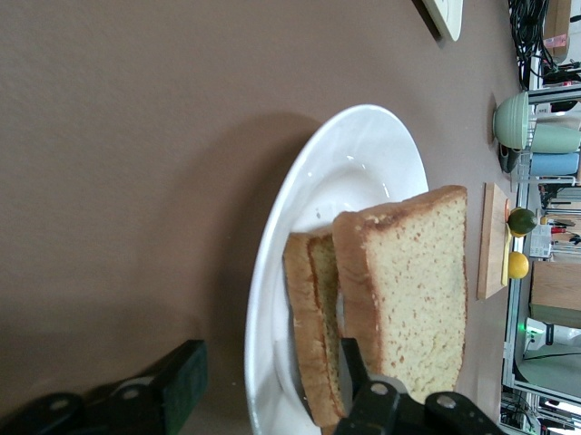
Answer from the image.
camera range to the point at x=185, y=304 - 0.142 metres
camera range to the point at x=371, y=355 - 0.170 metres
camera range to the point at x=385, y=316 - 0.172 metres
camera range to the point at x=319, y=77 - 0.211 metres
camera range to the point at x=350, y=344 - 0.148 metres
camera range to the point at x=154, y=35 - 0.126 metres
